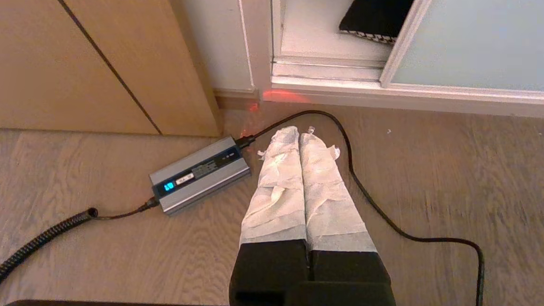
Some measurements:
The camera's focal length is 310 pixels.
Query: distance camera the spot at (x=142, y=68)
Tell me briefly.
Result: Looks like 22.5 inches.
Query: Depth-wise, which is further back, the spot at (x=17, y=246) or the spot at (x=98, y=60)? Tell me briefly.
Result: It's the spot at (x=17, y=246).
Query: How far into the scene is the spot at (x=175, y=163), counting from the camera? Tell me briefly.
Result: The camera is 29.7 inches from the spot at (x=175, y=163).
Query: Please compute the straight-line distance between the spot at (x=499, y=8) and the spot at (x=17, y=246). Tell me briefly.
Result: The distance is about 46.3 inches.
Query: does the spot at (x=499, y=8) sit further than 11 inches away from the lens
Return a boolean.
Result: true
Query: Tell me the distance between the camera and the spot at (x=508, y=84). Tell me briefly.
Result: Estimated at 30.2 inches.
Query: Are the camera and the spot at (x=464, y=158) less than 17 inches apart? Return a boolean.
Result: false
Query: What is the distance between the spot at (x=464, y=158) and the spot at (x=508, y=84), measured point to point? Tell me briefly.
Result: About 8.2 inches apart.
